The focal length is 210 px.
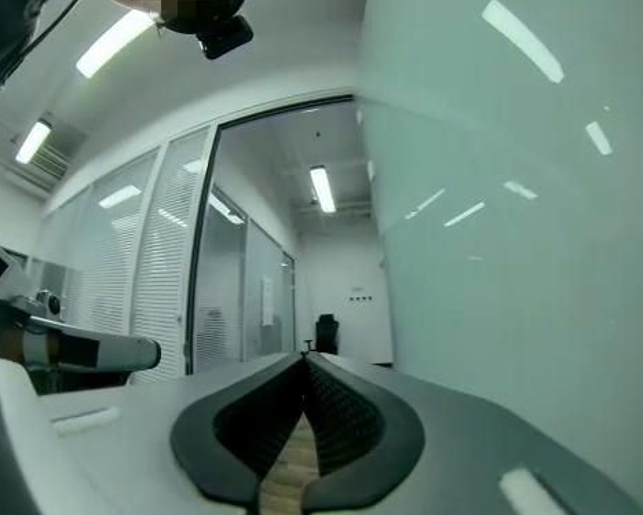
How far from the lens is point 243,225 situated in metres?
2.119

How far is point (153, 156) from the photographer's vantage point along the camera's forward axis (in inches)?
44.45

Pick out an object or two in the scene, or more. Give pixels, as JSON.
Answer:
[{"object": "door", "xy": [532, 185]}]

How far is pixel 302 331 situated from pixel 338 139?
3291 mm

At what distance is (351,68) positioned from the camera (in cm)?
98.2

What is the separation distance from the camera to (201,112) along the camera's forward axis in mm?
1135

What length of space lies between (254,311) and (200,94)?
6.970 ft

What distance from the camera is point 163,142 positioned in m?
1.122

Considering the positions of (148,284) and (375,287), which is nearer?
(148,284)

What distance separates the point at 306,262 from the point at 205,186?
129.47 inches

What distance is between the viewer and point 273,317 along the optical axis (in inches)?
104.64

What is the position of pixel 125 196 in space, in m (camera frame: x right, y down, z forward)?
(-1.363, -0.428, 1.080)

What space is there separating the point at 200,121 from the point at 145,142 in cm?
62.1

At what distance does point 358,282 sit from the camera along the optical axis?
12.755ft

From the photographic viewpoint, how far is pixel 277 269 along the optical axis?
9.875ft

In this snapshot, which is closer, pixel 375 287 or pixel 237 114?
pixel 237 114

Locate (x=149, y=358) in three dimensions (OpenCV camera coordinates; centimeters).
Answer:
(-13.3, 8.0, 12.3)

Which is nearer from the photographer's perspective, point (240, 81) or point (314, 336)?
point (240, 81)
